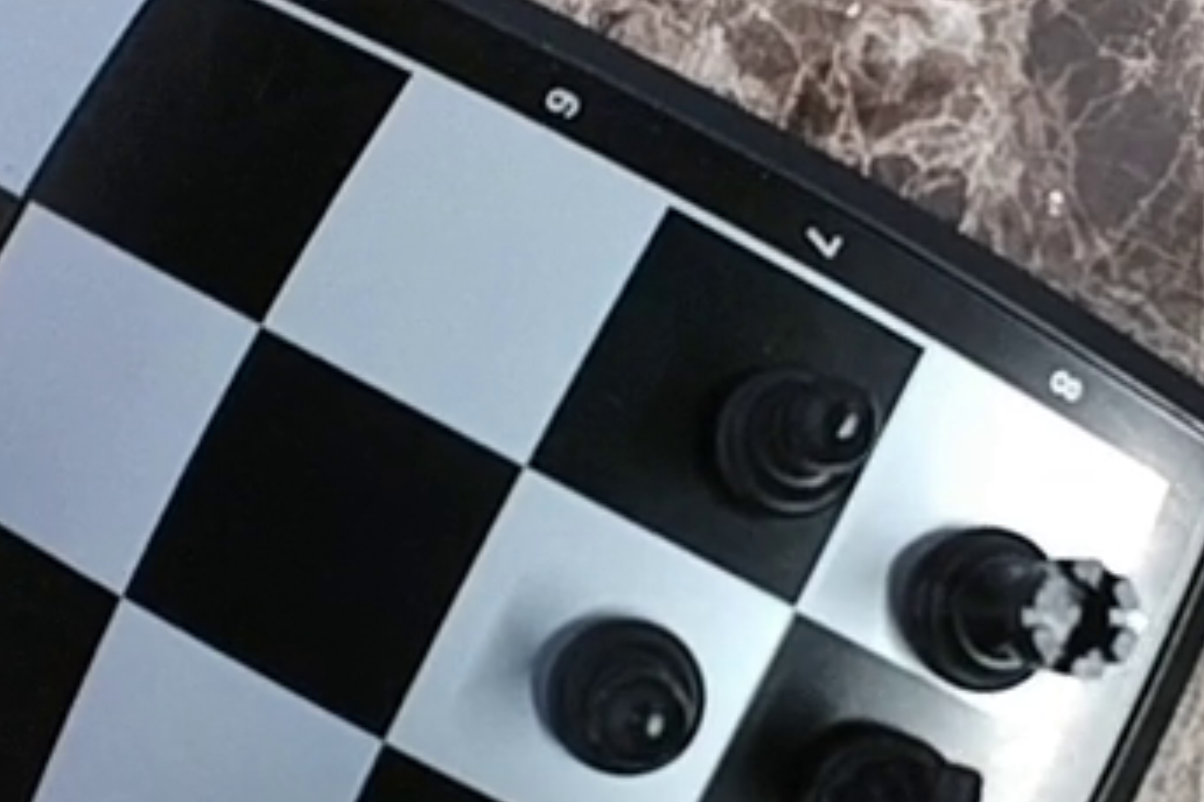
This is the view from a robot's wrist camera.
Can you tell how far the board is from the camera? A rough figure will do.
The camera is 11 cm from the board.

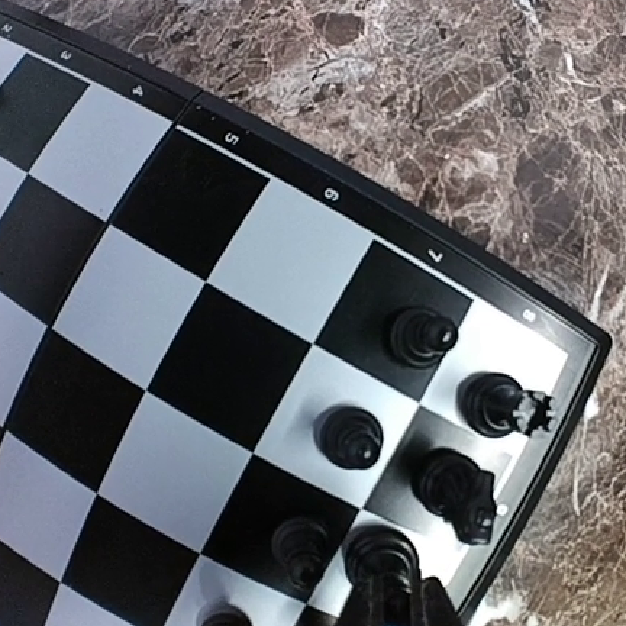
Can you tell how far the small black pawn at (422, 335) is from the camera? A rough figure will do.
The camera is 12 cm from the small black pawn at (422, 335).

